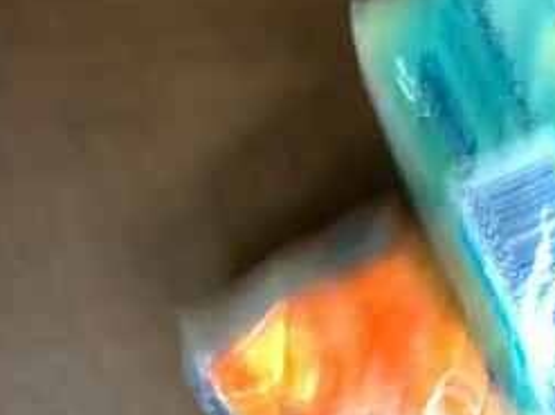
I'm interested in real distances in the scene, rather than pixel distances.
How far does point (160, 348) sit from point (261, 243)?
0.04 metres

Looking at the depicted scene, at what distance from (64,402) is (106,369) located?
0.01 m

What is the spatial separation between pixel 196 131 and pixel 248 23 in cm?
2.4

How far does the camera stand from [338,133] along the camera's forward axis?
0.492ft

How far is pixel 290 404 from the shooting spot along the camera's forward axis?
0.13m

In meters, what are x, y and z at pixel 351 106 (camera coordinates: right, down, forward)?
(0.015, -0.020, 0.148)

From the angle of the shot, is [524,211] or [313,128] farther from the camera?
[313,128]

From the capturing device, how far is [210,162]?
0.15 m

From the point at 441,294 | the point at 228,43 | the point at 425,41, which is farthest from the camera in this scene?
the point at 228,43

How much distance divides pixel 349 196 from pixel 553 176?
63 mm

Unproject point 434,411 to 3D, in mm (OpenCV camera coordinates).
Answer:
(28, 37, 128)

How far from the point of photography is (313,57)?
5.75 inches

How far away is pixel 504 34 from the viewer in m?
0.09

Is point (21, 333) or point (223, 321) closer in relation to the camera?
point (223, 321)

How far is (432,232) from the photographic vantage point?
107mm

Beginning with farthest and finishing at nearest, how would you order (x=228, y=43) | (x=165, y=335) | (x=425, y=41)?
1. (x=165, y=335)
2. (x=228, y=43)
3. (x=425, y=41)

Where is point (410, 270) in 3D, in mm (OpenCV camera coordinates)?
(23, 11, 124)

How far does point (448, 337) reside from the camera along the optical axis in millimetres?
125

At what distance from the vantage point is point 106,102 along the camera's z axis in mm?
154

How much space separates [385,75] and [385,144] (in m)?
0.05

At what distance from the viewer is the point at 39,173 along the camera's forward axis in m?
0.16

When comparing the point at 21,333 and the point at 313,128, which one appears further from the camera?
the point at 21,333

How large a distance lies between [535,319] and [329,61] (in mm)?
68
